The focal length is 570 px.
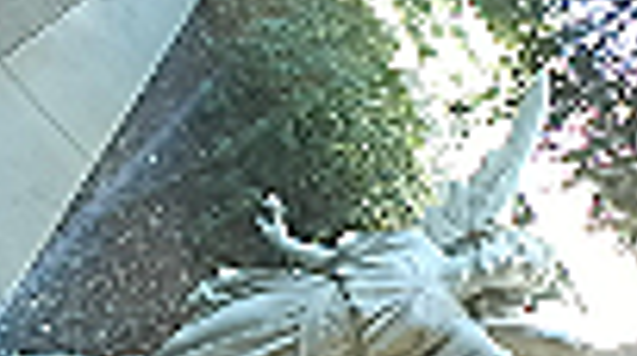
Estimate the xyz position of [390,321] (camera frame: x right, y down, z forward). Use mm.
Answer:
(135, 271, 1082)

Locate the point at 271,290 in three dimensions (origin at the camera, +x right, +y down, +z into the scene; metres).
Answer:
(-0.095, 0.226, 1.148)

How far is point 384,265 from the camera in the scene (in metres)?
1.136

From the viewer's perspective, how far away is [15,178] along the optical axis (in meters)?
1.616

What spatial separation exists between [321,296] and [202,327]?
23.6 cm

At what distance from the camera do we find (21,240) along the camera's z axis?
1594 mm

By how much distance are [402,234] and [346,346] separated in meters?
0.270

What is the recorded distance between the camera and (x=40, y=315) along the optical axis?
158.8 cm

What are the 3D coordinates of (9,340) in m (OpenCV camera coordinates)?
(-0.797, 0.418, 1.470)

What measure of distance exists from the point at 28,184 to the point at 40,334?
1.422 feet

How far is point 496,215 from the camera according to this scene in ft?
4.105

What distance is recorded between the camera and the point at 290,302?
109.9 centimetres

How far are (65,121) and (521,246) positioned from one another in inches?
58.56

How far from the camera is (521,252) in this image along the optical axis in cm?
121.9

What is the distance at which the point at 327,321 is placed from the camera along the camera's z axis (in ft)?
3.539

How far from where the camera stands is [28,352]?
58.54 inches
